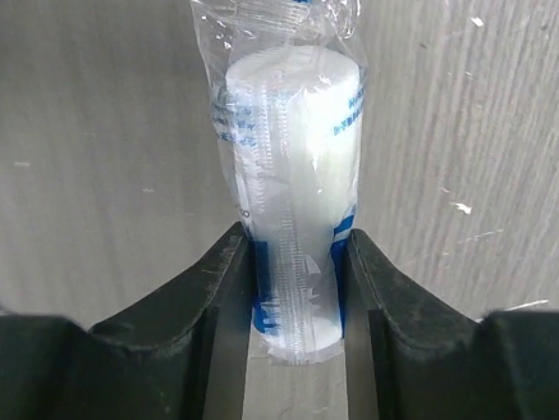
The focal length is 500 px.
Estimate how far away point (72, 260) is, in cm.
23.5
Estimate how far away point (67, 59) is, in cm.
18.5
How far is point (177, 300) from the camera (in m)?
0.09
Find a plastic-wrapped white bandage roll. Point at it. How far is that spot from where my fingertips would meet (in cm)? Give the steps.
Where the fingertips would meet: at (294, 233), depth ≈ 14.9 cm
Plastic-wrapped white bandage roll: at (294, 97), depth ≈ 10.4 cm
Ahead = object depth − fingertip depth = 10.4 − 14.9 = -4.5 cm
Right of the fingertips ≈ 0.1 cm
Down from the fingertips ≈ -3.3 cm
Straight-line distance = √(ahead² + right² + down²) = √((-4.5)² + 0.1² + (-3.3)²) = 5.6 cm
